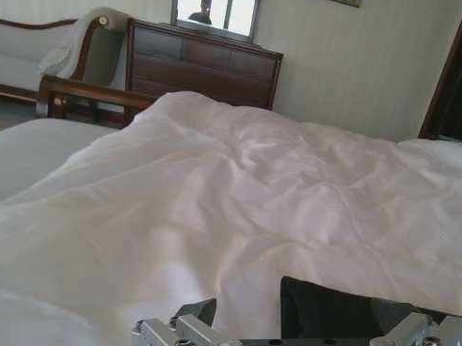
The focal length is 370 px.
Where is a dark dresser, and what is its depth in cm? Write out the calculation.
Pixel: (170, 59)
Edge pixels: (127, 55), (277, 80)
Size in the image = sqrt((277 - 127)**2 + (80 - 55)**2) = 152 px
Actual size ~ 112.6 cm
Depth = focal length * actual size / size in the image = 370 * 112.6 / 152 = 274.1 cm
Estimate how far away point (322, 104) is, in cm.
348.8
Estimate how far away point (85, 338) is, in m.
0.271
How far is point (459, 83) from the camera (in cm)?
335.7
